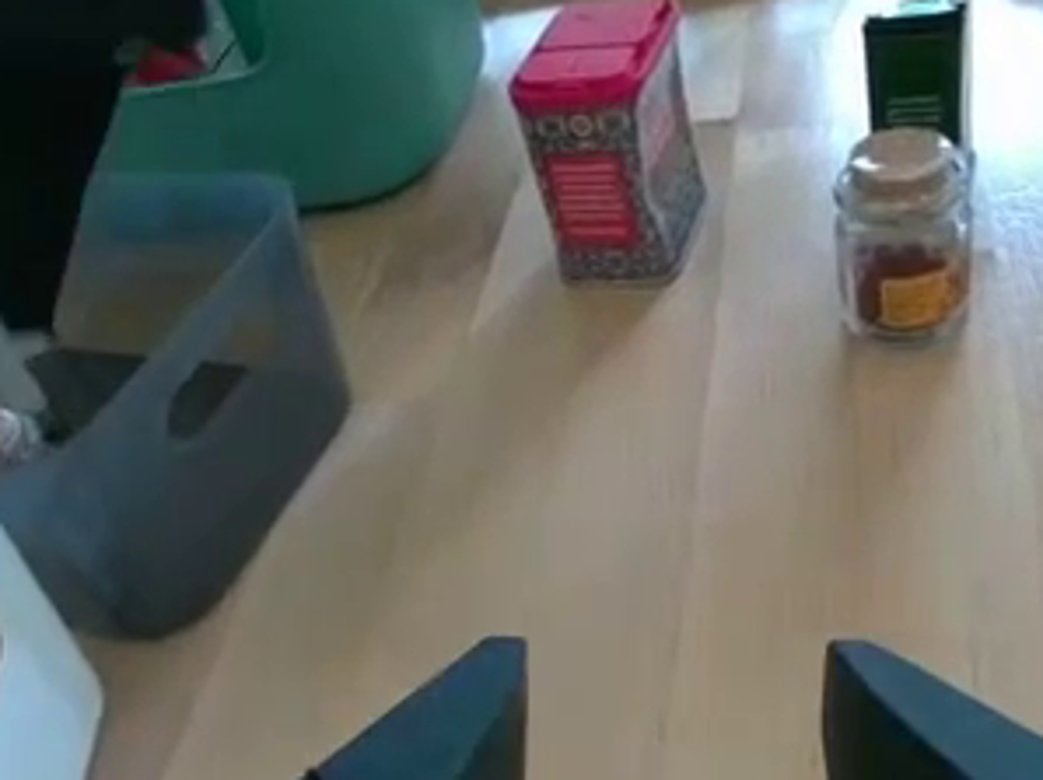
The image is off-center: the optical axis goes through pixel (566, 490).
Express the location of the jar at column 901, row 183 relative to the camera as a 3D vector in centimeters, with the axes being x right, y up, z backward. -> (9.8, 9.0, -33.0)
